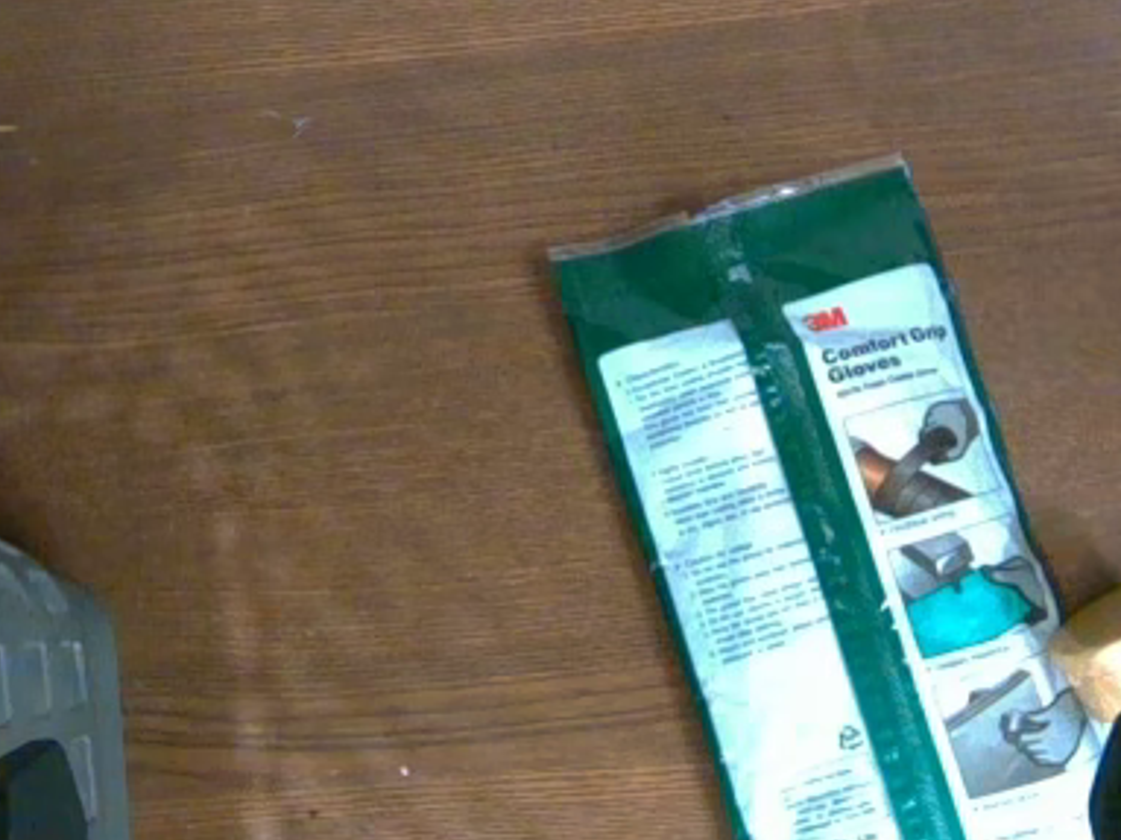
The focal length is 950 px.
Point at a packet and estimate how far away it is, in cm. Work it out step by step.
Position in the image: (791, 408)
Edges: (684, 659), (1033, 550)
Span in the image = √((1033 - 684)² + (659 - 550)²) = 366 px
Real span ≈ 12.7 cm
Distance from the camera = focal length · real span / span in the image = 950 · 12.7 / 366 = 33.0 cm
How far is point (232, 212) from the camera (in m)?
0.383
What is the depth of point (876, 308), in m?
0.347
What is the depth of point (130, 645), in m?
0.360
